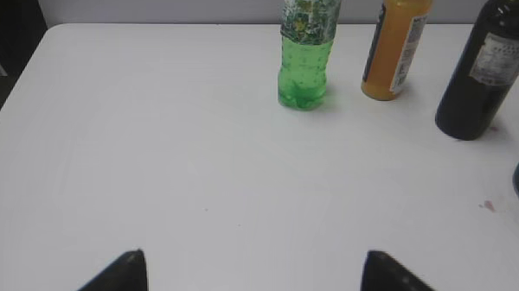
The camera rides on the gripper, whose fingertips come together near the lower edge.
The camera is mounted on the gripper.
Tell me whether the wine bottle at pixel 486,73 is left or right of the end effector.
right

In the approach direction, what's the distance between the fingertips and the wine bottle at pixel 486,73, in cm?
roughly 33.5 centimetres

